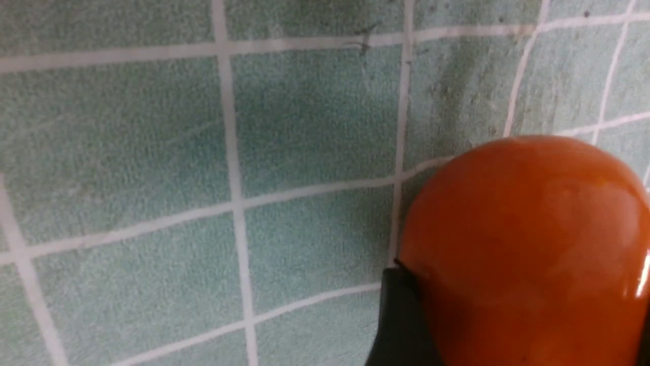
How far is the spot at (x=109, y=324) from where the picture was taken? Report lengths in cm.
around 11.1 cm
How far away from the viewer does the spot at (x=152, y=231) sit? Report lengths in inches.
around 4.3 in
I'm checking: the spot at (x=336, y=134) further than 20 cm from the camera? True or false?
false
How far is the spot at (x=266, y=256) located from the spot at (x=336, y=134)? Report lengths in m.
around 0.038 m
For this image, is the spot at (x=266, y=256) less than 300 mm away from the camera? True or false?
true
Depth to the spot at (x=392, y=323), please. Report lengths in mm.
around 88 mm
